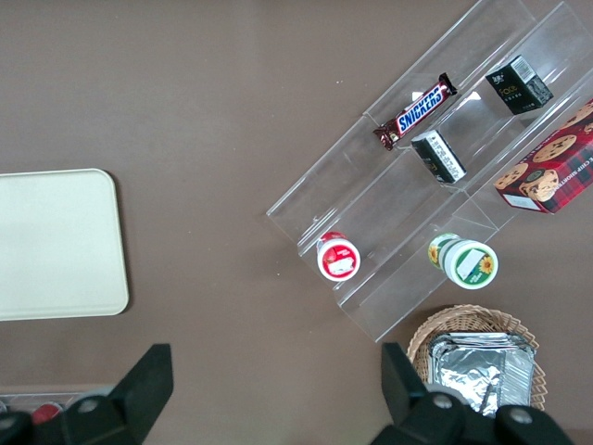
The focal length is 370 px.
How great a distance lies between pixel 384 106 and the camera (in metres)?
0.59

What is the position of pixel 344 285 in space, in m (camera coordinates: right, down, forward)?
(0.069, 0.107, 0.603)

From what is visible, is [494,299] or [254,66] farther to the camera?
[494,299]

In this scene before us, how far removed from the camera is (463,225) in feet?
1.80

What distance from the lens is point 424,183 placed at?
2.013 feet

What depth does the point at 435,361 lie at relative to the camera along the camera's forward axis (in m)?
0.61

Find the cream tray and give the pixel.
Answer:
(56, 241)

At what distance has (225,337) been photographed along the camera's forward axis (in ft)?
2.15

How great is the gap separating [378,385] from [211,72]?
608mm

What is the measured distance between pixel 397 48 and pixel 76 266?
25.41 inches

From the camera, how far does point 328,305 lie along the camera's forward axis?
2.126 ft

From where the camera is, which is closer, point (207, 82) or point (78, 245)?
point (207, 82)

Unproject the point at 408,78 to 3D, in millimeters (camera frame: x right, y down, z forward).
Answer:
(168, -224, 584)

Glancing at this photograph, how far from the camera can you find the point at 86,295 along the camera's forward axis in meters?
0.65

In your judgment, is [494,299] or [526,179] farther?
[494,299]

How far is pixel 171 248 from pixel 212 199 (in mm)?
112

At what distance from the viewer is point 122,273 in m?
0.64

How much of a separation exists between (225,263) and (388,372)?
536mm
